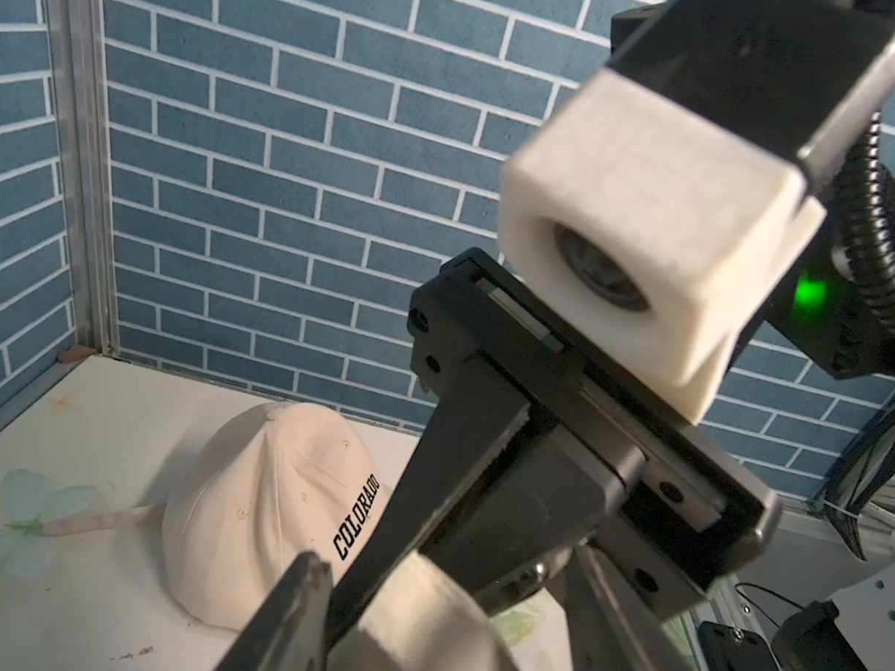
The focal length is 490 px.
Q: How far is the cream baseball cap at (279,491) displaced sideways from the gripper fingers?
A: Left 13.6 centimeters.
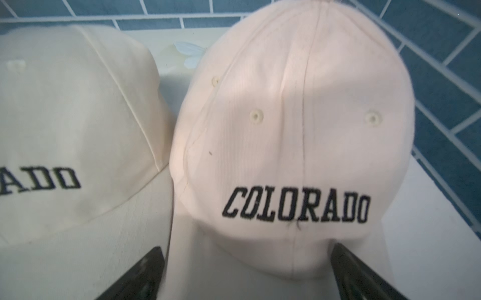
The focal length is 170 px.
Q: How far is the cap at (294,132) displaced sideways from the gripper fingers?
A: Right 2.8 centimeters.
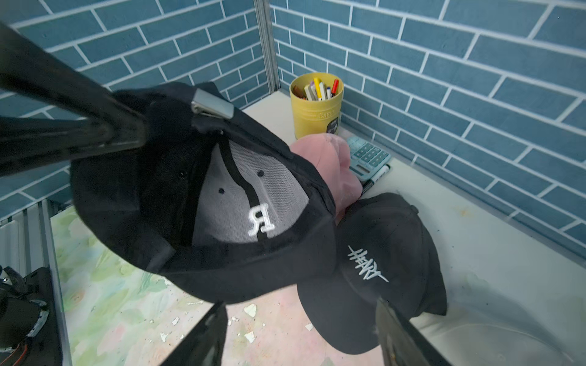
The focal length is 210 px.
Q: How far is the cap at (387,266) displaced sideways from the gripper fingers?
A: Right 14.5 centimeters.
